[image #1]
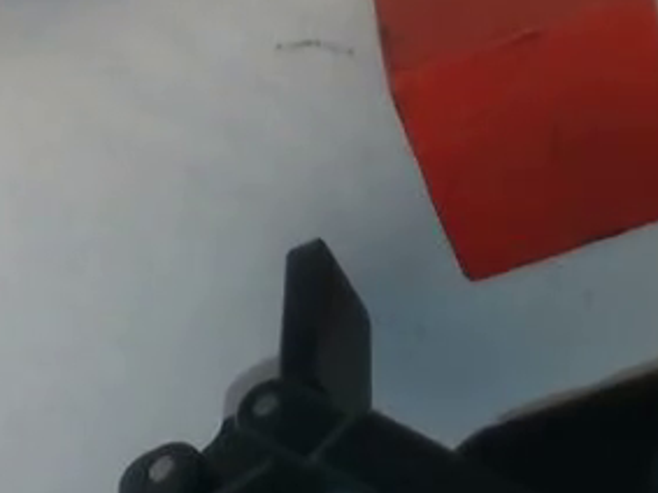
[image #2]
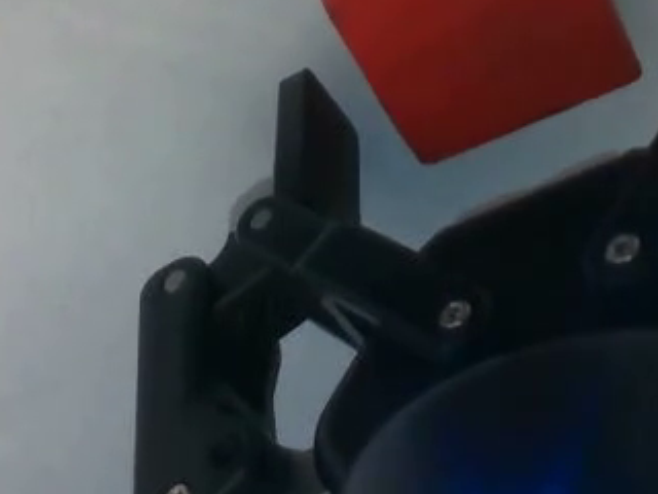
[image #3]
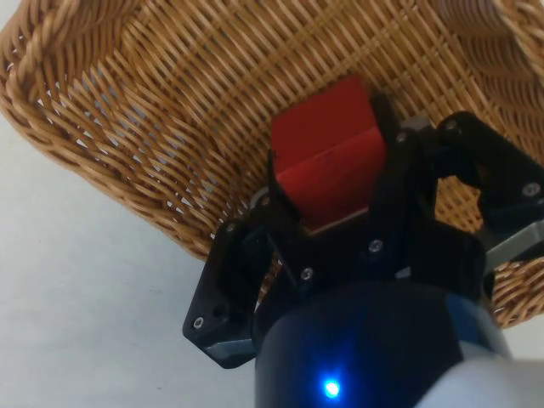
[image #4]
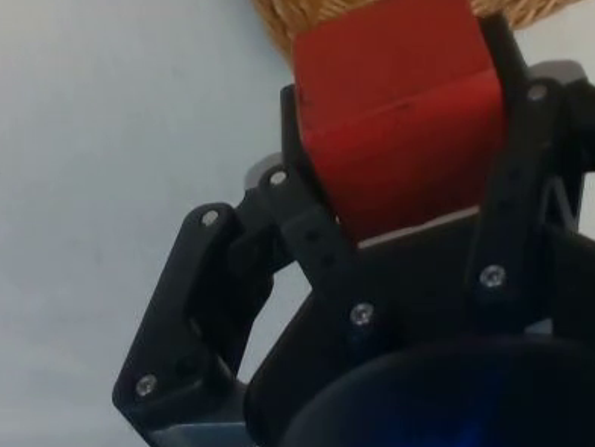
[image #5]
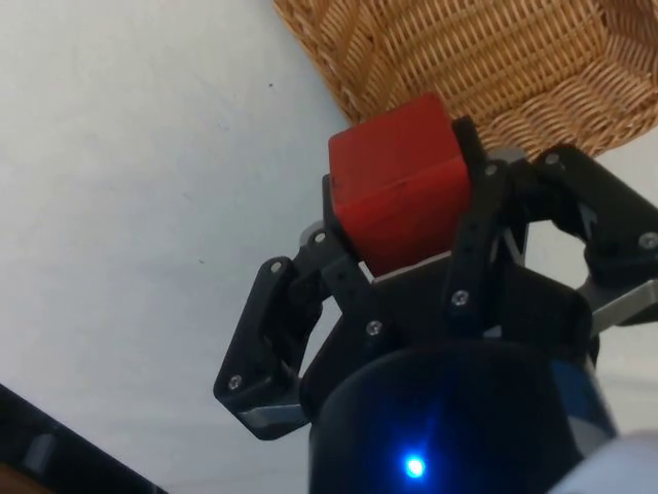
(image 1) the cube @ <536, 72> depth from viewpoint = 24.8 cm
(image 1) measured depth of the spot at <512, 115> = 25.2 cm
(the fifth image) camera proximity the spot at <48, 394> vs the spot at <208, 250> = The spot at <208, 250>
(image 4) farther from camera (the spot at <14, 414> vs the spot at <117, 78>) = The spot at <14, 414>
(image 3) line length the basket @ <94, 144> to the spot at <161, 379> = 29.2 cm
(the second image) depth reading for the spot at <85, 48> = 29.1 cm
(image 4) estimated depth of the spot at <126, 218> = 57.6 cm
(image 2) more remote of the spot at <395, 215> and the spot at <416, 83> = The spot at <395, 215>
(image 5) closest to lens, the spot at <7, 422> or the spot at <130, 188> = The spot at <130, 188>
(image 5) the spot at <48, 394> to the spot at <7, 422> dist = 17.8 cm
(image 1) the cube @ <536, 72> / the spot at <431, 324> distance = 11.0 cm
